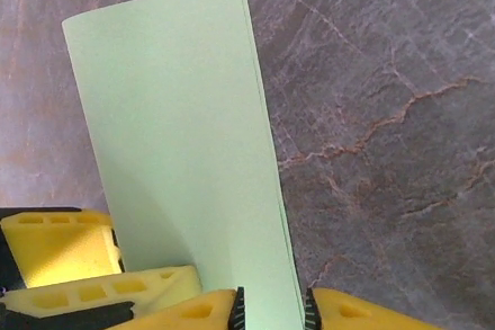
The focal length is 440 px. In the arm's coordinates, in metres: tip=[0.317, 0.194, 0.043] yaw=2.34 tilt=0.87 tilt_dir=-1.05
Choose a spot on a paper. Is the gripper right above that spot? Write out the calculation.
Paper: at (181, 136)
Where the gripper would land: (356, 265)
Offset right in the image ≈ -0.075 m
Offset up in the image ≈ 0.021 m
Image right, in the arm's axes = (cos(yaw), sin(yaw)) = (cos(2.34), sin(2.34)) = (-0.696, 0.718)
Image up, in the arm's axes = (-sin(yaw), cos(yaw)) = (-0.718, -0.696)
Move = offset right · image right + offset up · image up = -0.075 · (-0.696, 0.718) + 0.021 · (-0.718, -0.696) = (0.037, -0.068) m
Goal = tip + move = (0.317, 0.194) + (0.037, -0.068) = (0.354, 0.126) m
Distance to move = √(0.037² + (-0.068)²) = 0.077 m
Lined up (within 0.02 m)? 0.077 ≥ 0.02, so no
